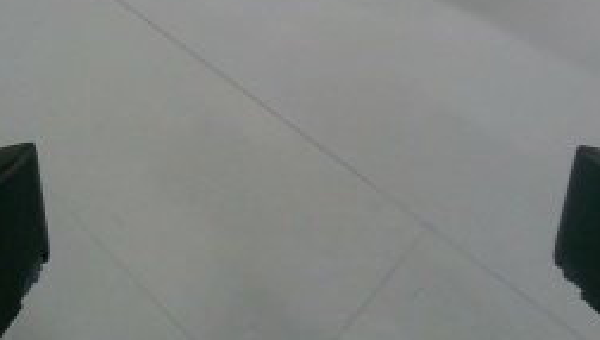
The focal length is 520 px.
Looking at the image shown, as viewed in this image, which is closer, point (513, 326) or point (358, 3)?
point (513, 326)

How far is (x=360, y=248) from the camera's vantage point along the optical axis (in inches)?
8.10

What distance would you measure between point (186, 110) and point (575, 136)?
16.7cm

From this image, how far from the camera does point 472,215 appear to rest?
212 millimetres

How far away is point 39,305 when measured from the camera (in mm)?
194

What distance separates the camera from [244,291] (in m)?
0.198

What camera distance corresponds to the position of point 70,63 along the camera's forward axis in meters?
0.245

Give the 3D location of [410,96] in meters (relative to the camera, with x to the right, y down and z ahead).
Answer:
(0.049, -0.033, 0.236)

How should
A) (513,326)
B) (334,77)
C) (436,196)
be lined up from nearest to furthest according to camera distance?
(513,326) < (436,196) < (334,77)

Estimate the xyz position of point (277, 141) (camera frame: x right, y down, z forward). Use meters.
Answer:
(-0.010, -0.013, 0.226)

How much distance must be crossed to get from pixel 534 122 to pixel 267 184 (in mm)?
117

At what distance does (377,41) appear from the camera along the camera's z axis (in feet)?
0.817

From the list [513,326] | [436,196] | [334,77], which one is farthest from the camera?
[334,77]

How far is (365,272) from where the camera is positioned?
0.661 ft

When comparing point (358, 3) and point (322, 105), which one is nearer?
point (322, 105)

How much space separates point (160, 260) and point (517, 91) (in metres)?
0.170

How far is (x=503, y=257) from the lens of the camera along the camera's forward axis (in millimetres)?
204

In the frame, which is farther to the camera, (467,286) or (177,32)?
(177,32)

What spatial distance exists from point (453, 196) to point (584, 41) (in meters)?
0.104

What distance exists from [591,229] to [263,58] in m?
0.181

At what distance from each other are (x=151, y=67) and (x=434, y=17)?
5.53 inches

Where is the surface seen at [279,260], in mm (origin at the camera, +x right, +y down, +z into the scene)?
(-8, 35, 203)

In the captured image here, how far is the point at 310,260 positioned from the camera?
20.3 cm
